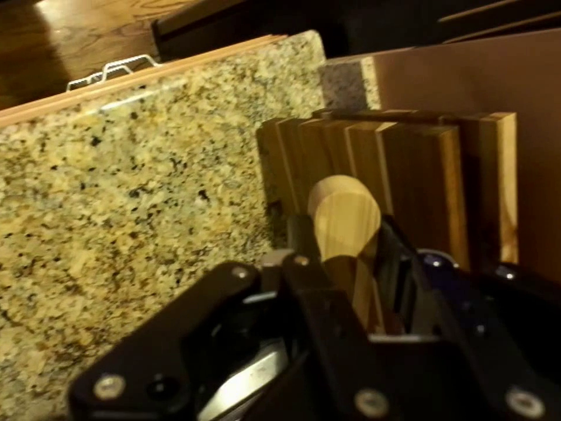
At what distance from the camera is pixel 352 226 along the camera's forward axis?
0.166 meters

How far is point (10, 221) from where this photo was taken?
0.490m

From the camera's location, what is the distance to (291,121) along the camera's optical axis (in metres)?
0.569

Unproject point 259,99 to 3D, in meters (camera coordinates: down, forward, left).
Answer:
(-0.164, 0.633, 0.031)

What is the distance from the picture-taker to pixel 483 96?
475 millimetres

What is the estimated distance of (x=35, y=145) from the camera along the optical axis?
489mm

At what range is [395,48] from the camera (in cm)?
58.1

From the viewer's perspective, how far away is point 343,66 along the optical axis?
0.625 meters

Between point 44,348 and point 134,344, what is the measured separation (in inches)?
21.34

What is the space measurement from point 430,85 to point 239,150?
0.893 ft

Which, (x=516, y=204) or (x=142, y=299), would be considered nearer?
(x=516, y=204)

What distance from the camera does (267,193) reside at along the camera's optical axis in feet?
2.196

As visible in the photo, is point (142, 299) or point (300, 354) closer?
point (300, 354)

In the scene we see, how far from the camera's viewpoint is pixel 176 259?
610mm

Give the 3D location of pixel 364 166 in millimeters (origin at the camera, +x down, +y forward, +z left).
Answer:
(-46, 458, -89)

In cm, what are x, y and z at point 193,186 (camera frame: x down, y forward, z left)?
(-3.3, 60.2, 12.4)

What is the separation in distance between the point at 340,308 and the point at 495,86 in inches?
17.56

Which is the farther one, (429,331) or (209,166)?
(209,166)

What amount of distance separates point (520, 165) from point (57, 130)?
52.4 centimetres

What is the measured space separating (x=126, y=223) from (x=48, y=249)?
0.318ft

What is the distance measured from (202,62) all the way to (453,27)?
32.1cm

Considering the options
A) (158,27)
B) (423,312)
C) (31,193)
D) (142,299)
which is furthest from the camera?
(158,27)

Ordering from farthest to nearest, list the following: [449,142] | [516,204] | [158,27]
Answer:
[158,27], [516,204], [449,142]
